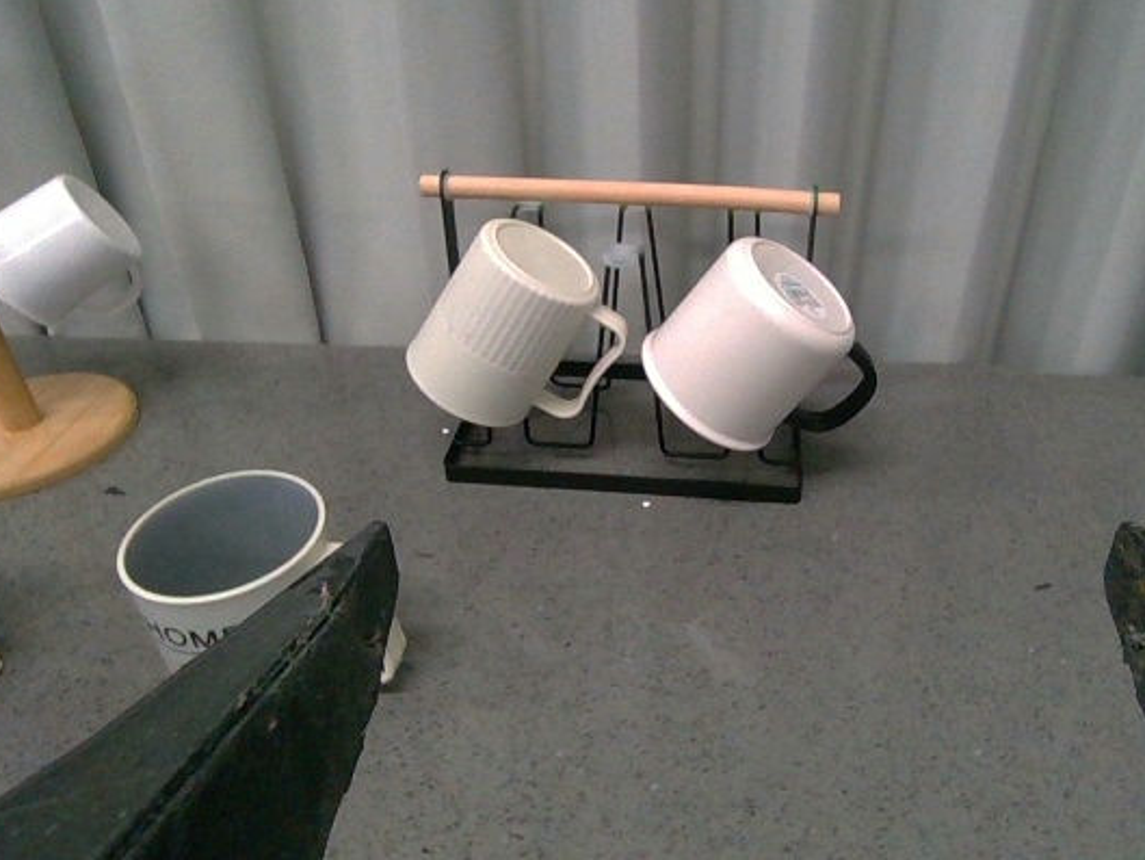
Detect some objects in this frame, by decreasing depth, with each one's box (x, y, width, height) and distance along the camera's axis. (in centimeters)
- black metal dish rack: [431, 171, 389, 332], 58.8 cm
- white mug: [407, 219, 221, 208], 47.5 cm
- white mug: [641, 236, 236, 215], 44.4 cm
- white mug: [117, 470, 290, 212], 39.5 cm

